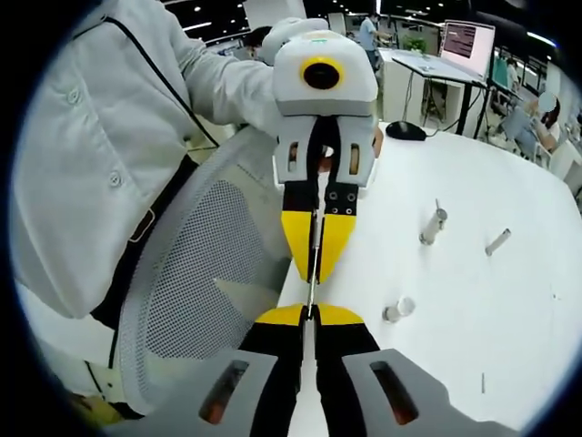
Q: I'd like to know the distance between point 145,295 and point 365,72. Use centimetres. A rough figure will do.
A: 28
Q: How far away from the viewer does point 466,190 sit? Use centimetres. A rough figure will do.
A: 28
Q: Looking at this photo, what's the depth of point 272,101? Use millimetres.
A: 210
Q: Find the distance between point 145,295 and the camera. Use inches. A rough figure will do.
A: 6
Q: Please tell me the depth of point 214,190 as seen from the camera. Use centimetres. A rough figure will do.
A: 24
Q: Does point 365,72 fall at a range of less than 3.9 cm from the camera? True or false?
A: false
